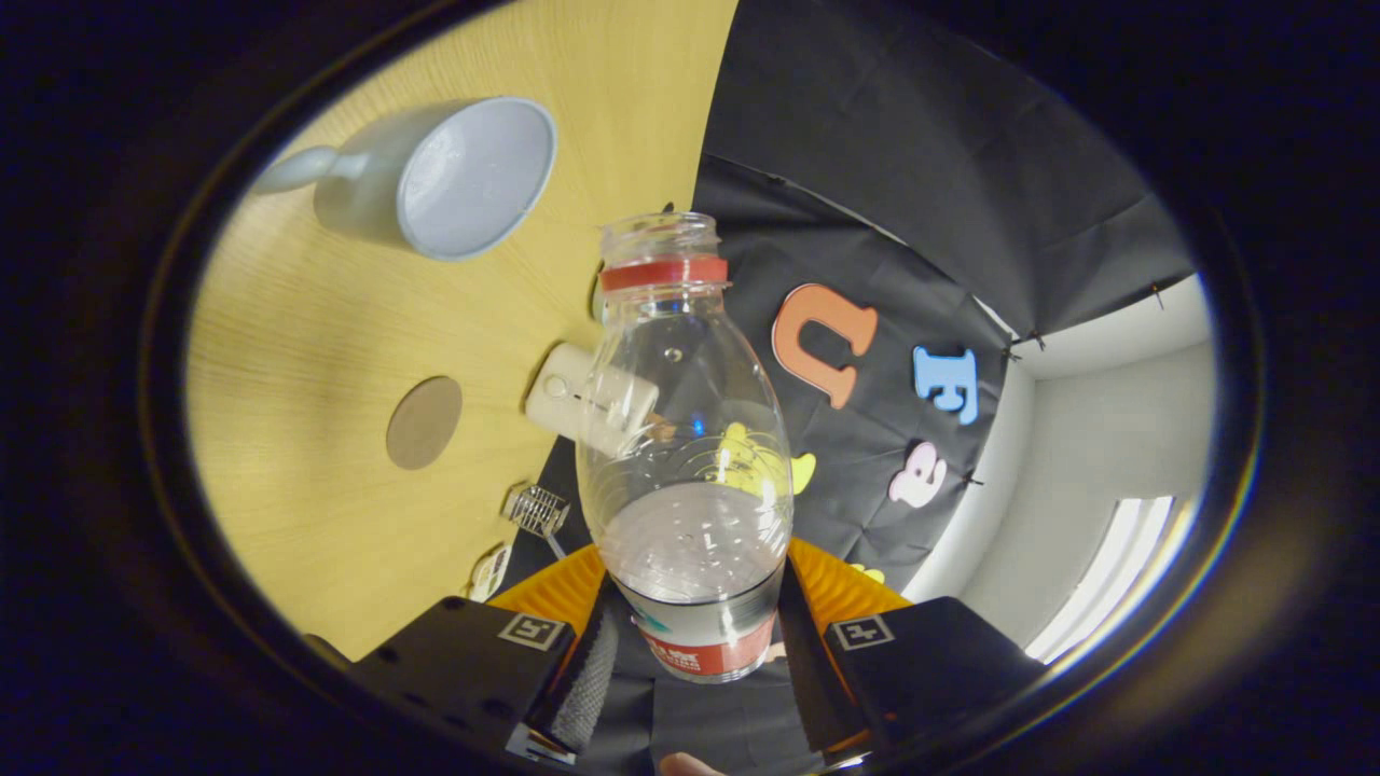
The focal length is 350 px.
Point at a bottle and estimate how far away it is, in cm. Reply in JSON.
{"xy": [682, 451], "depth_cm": 8.2}
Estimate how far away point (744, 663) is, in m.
0.107
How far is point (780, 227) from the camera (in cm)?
84.5
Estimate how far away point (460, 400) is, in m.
0.345
